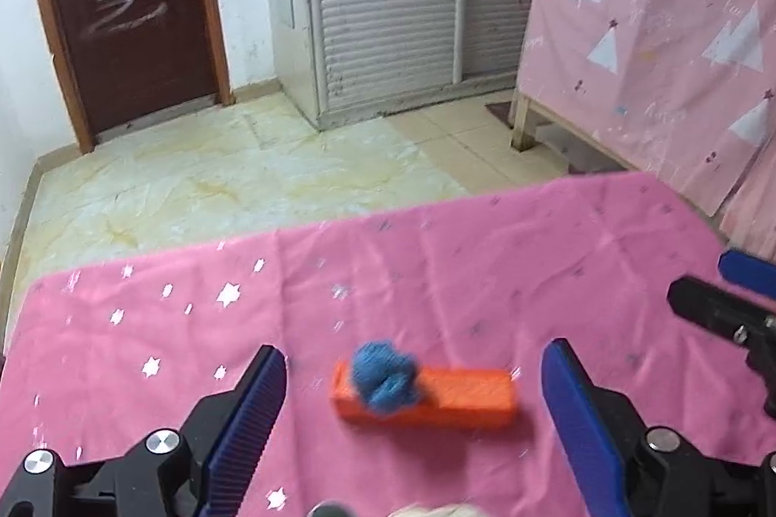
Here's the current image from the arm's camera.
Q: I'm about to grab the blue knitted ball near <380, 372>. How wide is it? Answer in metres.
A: 0.030 metres
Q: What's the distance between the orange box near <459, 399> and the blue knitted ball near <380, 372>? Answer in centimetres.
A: 4.7 centimetres
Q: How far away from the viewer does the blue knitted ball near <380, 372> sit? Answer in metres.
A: 0.189 metres
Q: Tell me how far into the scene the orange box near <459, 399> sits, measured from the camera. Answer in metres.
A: 0.210 metres
